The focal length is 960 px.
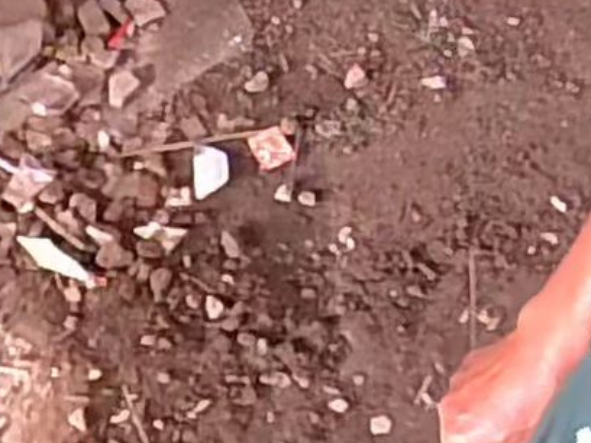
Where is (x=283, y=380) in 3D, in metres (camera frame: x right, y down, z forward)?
(-0.020, 0.253, 1.588)

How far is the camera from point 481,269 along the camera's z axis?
5.513 feet

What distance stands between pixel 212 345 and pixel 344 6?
780 millimetres

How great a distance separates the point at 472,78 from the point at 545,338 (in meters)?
1.28

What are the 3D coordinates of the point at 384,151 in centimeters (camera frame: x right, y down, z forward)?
(16.7, -13.3, 180.7)

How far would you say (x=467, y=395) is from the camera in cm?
70.2

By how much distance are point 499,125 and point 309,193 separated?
38.8 cm

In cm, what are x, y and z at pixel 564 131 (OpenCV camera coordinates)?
(50.3, -17.1, 181.0)

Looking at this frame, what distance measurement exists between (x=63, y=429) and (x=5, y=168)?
486mm

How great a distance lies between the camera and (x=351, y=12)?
1974 millimetres

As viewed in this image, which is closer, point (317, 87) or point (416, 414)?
point (416, 414)

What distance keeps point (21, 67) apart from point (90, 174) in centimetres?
26.9

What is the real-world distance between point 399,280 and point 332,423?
0.910ft

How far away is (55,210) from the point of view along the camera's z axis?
5.623 feet

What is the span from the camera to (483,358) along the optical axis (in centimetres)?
71.3

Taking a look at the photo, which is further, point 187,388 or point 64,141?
point 64,141

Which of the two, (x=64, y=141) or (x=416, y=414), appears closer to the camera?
(x=416, y=414)

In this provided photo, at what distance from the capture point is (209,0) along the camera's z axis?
1983 millimetres

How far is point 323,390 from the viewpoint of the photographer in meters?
1.58

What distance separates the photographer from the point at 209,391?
1.57 m

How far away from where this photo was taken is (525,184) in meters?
1.76
